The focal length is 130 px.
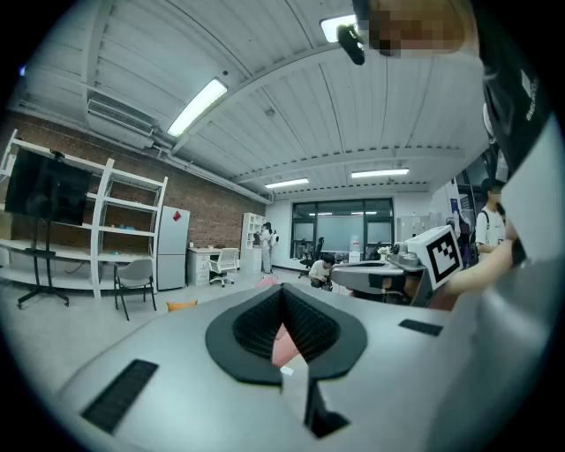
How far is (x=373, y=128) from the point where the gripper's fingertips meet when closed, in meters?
2.64

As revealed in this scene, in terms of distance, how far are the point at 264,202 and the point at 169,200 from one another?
3322mm

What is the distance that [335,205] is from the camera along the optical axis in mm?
4552

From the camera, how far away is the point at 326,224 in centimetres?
456.7

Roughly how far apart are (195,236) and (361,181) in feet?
15.97

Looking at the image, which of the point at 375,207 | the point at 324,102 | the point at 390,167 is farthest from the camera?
the point at 375,207

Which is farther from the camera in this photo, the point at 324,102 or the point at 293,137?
the point at 293,137

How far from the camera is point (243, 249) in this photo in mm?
4097

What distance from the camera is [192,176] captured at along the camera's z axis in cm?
283.1

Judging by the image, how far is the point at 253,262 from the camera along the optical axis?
150.38 inches

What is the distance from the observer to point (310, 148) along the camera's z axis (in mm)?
2411

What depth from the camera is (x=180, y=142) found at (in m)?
1.87

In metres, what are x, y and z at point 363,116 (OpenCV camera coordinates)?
(1.197, -1.550, 1.450)

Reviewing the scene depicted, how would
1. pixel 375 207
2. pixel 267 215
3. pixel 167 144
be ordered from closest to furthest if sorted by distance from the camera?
1. pixel 167 144
2. pixel 375 207
3. pixel 267 215

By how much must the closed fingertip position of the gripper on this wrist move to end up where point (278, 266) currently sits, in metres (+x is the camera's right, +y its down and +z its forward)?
(-0.109, 1.600, 4.715)

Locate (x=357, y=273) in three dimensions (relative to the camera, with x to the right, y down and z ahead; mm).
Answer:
(103, 69, 157)

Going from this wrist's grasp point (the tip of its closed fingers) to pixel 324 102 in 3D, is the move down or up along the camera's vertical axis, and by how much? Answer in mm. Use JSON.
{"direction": "up", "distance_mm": 1651}

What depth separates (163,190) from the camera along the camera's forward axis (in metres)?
1.77

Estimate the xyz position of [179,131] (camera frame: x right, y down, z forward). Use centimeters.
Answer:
(-143.8, -129.1, 138.9)

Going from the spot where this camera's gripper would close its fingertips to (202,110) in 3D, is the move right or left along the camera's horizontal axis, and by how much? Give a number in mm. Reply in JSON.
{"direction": "left", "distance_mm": 927}

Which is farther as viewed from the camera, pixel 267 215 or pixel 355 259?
pixel 267 215

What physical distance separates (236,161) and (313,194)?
2.87m

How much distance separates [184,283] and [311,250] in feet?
12.65

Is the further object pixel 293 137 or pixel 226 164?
pixel 226 164

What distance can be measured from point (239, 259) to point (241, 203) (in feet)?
6.01

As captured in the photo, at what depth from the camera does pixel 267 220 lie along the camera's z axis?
17.619 feet

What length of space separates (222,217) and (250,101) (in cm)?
298.0
